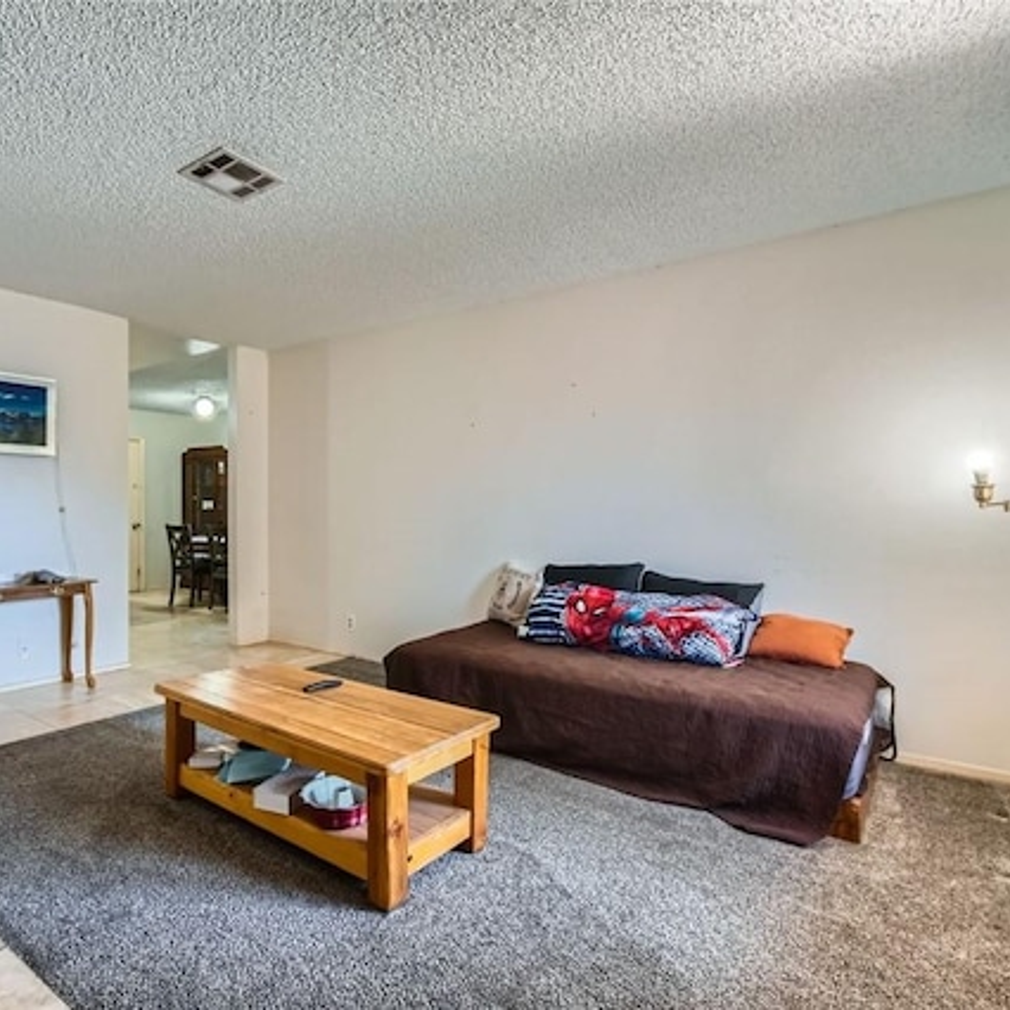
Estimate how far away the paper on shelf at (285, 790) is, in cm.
238.3
